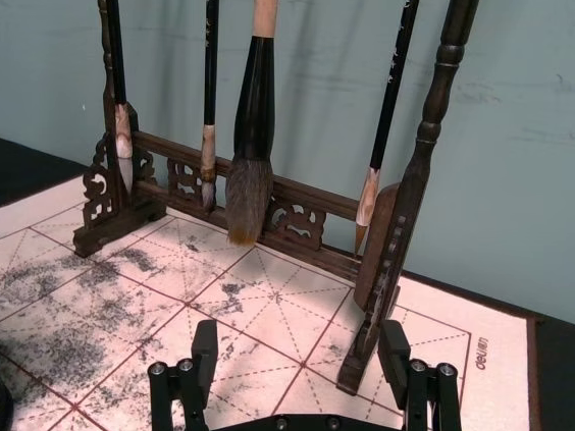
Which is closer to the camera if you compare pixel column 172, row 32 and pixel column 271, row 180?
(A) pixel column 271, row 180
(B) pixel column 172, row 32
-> A
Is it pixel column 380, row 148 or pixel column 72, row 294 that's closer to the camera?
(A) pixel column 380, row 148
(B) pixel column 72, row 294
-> A
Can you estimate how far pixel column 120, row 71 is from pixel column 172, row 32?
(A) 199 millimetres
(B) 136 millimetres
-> B
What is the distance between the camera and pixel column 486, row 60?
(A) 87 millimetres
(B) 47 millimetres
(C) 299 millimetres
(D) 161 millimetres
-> C
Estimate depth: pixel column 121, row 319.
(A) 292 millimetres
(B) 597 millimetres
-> A
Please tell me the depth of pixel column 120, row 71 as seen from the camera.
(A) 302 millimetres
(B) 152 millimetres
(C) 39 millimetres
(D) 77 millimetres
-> A
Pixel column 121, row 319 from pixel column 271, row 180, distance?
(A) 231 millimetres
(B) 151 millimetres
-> B
